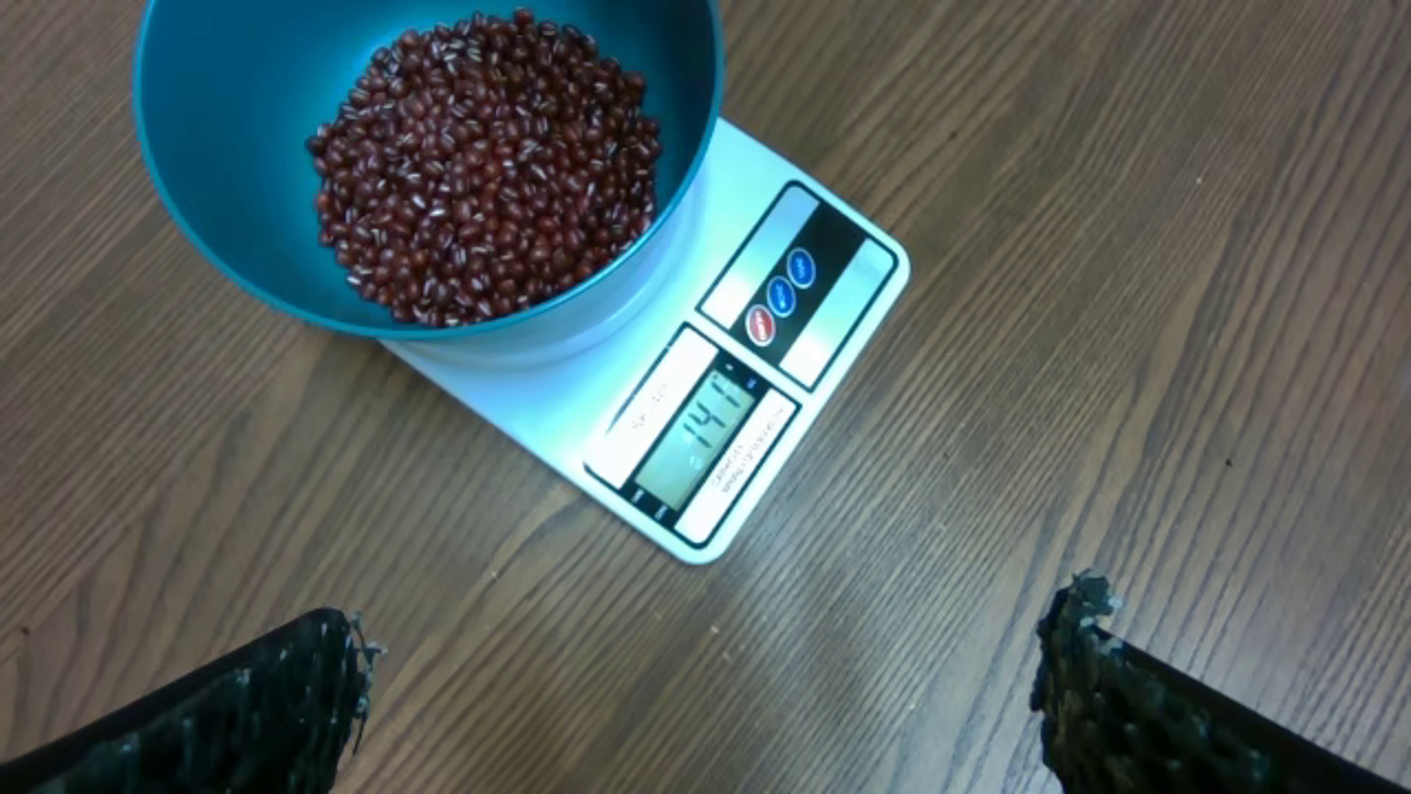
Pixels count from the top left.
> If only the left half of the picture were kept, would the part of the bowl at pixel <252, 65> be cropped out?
no
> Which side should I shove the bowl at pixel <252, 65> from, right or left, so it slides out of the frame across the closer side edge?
right
